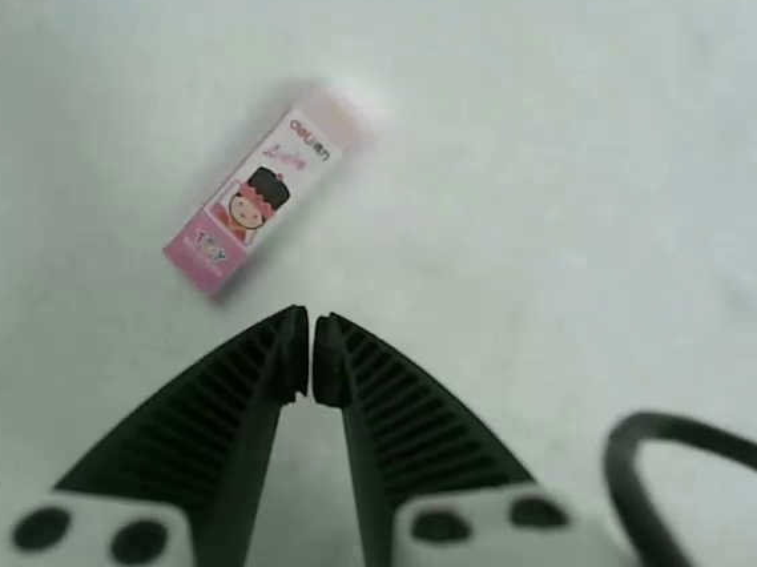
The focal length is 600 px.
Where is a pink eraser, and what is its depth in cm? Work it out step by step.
Location: (306, 144)
Endpoints: (182, 272), (350, 101)
Span in the image = √((350 − 182)² + (272 − 101)²) = 240 px
Real span ≈ 6.6 cm
Depth = focal length × real span ÷ span in the image = 600 × 6.6 ÷ 240 = 16.5 cm
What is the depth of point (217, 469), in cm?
8.8
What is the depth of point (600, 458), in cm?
16.4
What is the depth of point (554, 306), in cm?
15.5
